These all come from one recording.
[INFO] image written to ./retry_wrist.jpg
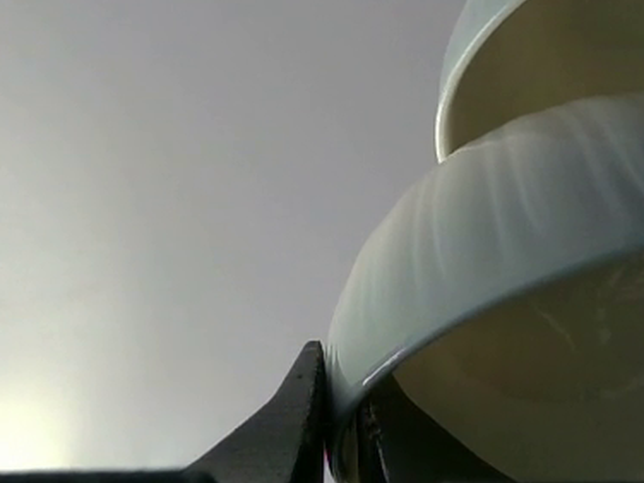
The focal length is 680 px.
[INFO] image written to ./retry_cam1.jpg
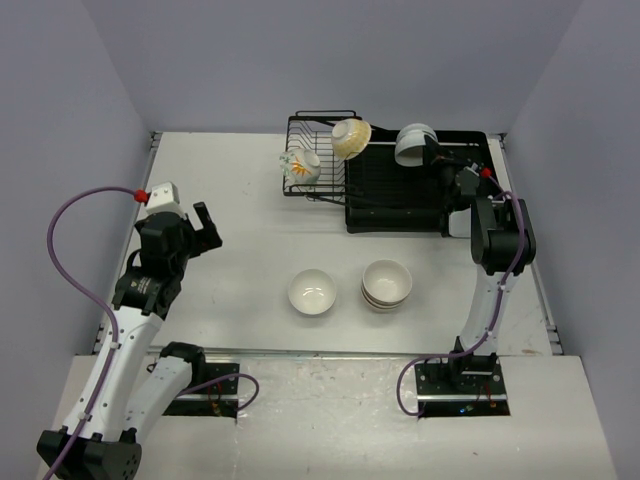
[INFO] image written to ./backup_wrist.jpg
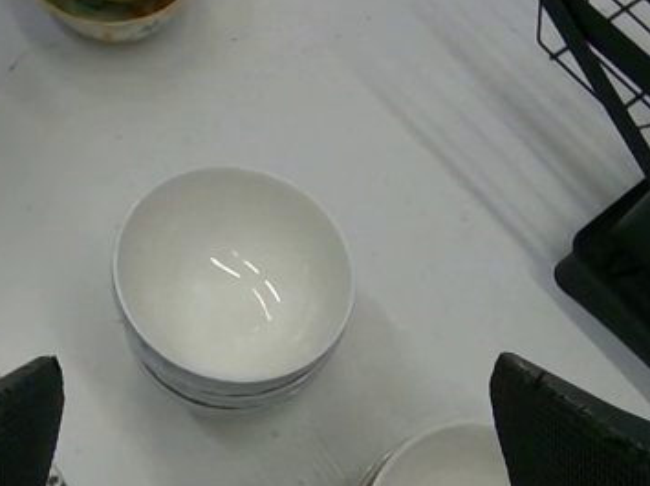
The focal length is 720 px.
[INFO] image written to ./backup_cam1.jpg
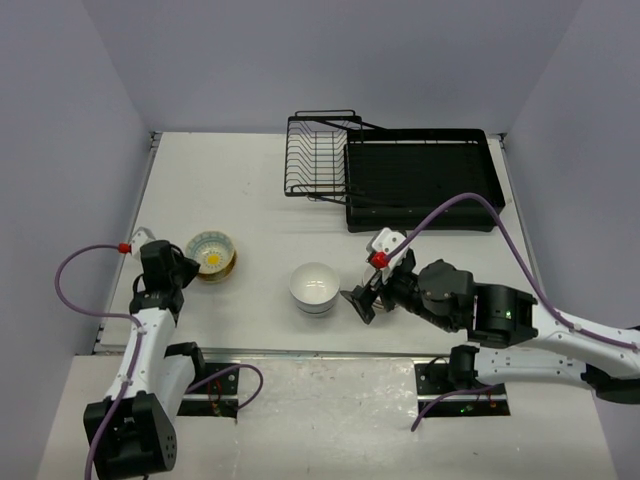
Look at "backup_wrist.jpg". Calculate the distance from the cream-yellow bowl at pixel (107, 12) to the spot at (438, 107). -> 24.6 centimetres
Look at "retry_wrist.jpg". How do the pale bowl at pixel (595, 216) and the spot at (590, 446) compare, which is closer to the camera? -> the pale bowl at pixel (595, 216)
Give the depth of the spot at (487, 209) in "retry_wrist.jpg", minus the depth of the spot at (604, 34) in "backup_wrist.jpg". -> -27.5 centimetres
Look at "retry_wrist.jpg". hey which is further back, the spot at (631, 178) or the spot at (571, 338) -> the spot at (571, 338)
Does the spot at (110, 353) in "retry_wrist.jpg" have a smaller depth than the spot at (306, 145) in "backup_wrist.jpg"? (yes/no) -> no
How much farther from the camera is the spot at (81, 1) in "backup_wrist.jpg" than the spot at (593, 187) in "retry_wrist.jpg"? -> 39.5 centimetres
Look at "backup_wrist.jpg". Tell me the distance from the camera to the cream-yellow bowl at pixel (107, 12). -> 49.4 centimetres
